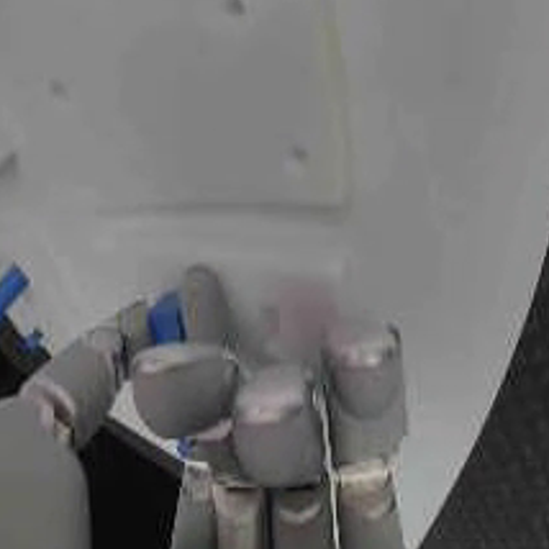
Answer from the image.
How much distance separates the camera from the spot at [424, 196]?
8.6 cm.

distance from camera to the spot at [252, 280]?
11.5 cm.

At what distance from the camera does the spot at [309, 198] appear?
9.1 cm.

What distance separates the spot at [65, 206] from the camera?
14.8 cm.

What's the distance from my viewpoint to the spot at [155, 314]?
12.4 cm.

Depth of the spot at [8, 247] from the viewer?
18.3 cm.

